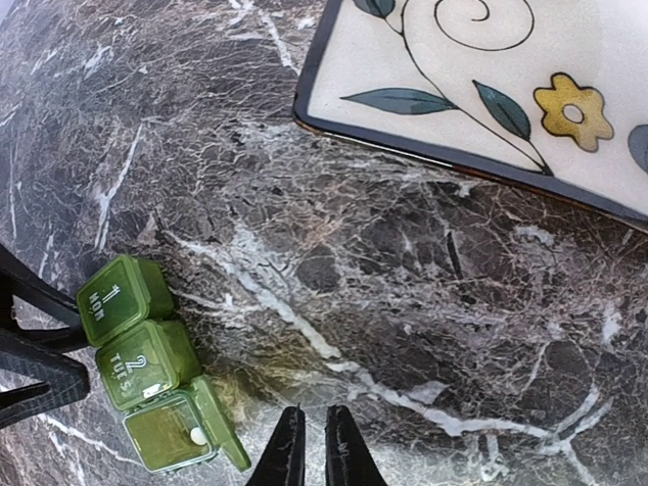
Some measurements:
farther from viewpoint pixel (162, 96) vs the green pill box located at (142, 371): pixel (162, 96)
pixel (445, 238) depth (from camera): 12 cm
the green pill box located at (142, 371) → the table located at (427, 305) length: 11 cm
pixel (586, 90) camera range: 10 cm
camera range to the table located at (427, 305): 12 cm
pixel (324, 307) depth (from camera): 13 cm
